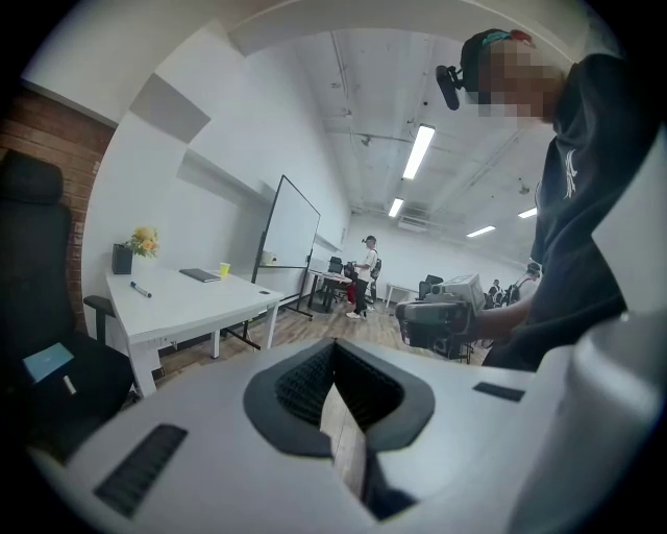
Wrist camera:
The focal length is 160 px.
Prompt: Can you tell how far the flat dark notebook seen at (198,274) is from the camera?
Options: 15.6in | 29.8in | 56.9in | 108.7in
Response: 29.8in

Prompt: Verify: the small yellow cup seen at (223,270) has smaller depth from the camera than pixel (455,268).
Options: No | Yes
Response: Yes

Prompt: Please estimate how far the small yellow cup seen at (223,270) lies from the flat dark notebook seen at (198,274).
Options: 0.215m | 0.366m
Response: 0.215m

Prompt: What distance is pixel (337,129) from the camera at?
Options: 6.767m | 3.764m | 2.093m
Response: 2.093m

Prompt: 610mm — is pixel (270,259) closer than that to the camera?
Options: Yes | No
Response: No

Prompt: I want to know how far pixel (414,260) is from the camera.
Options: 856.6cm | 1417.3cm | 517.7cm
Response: 517.7cm

